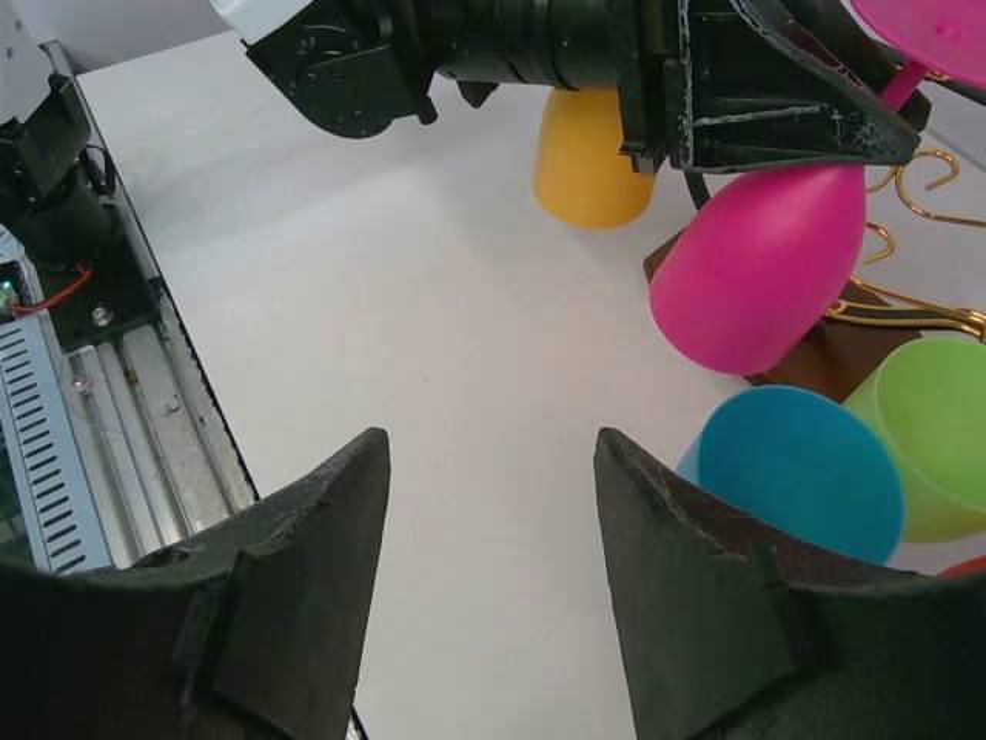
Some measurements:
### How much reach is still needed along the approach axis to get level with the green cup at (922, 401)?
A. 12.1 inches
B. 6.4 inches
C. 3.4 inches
C.

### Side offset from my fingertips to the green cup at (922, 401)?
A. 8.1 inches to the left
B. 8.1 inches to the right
B.

